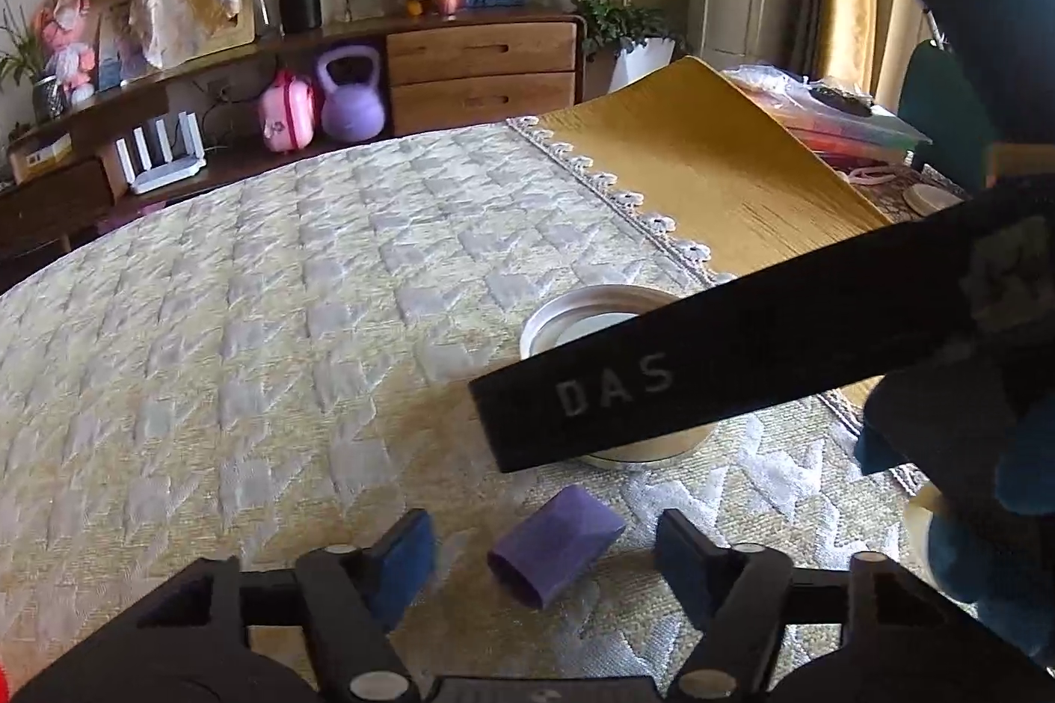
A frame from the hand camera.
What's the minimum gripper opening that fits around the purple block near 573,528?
2.1 cm
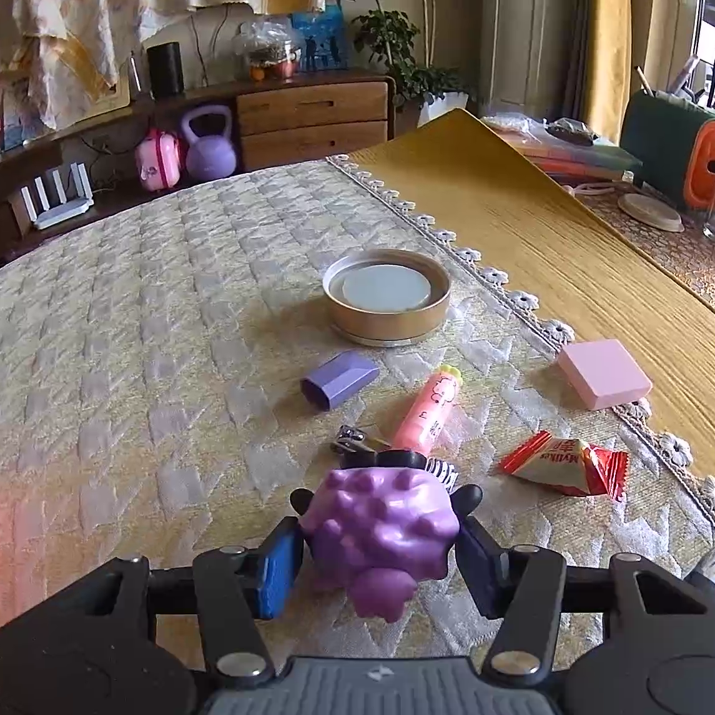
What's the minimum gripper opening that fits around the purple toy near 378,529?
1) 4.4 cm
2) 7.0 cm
1
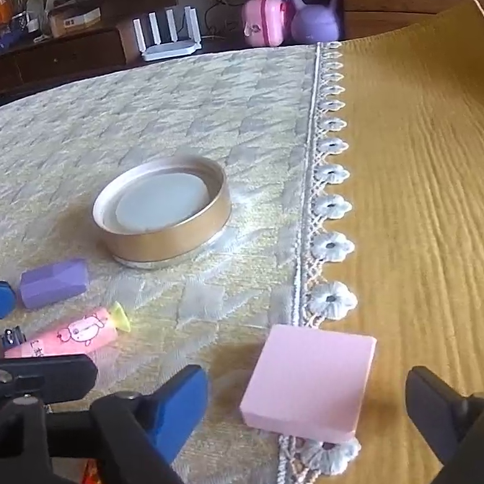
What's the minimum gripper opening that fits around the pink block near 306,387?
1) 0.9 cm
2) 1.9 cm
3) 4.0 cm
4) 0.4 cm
3
